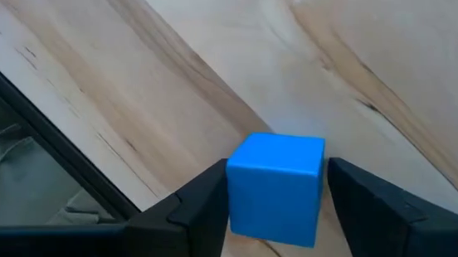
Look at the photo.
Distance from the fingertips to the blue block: 23 millimeters.
